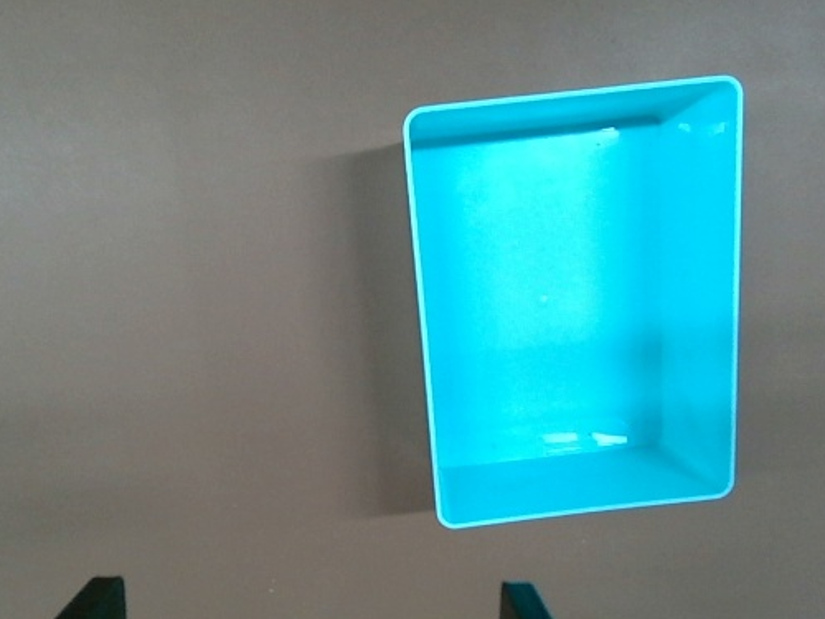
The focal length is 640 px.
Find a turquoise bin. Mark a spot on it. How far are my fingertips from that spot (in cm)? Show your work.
Where the fingertips would meet: pixel (320, 595), depth ≈ 16.4 cm
Turquoise bin: pixel (576, 215), depth ≈ 56.2 cm
Forward = object depth − fingertip depth = 56.2 − 16.4 = 39.8 cm
Right of the fingertips ≈ 20.0 cm
Down from the fingertips ≈ -18.9 cm
Total distance = √(forward² + right² + down²) = √(39.8² + 20.0² + (-18.9)²) = 48.4 cm
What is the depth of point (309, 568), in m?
0.628
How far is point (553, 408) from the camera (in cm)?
59.8
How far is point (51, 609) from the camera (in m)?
0.631
